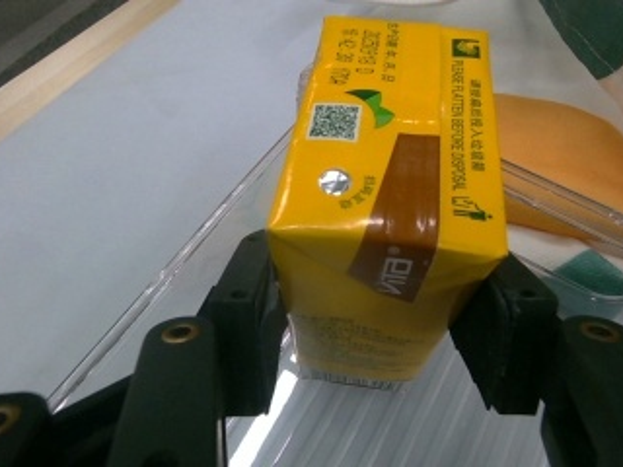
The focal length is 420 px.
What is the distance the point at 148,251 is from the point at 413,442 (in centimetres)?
14.3

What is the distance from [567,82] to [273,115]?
0.492ft

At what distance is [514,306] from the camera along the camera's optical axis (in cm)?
7.0

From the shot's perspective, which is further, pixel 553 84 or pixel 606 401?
pixel 553 84

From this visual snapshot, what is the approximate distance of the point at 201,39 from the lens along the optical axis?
280mm

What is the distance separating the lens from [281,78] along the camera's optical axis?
261 mm

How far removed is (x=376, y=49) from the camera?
0.09 m

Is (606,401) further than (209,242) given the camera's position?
No

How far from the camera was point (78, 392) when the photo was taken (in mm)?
173

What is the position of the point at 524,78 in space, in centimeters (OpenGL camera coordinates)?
(10.0, 7.3, -19.4)

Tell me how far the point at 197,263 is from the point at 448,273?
0.481ft

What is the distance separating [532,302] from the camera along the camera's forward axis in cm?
6.9

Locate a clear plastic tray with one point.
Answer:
(583,234)

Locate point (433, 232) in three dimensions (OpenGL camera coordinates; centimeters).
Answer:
(2.1, 0.0, -7.1)

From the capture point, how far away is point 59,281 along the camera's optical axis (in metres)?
0.20

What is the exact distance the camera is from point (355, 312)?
93mm

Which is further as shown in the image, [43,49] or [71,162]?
[43,49]
